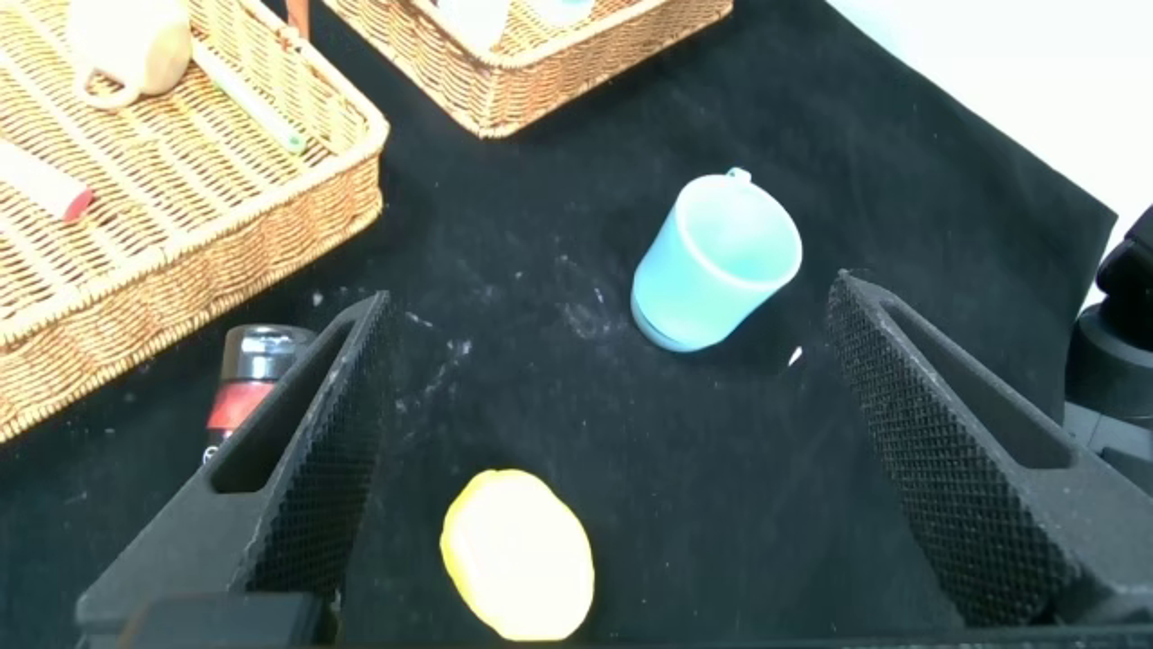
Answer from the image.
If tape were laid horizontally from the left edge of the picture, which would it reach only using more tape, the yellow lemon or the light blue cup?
the light blue cup
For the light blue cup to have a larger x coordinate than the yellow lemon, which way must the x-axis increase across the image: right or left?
right
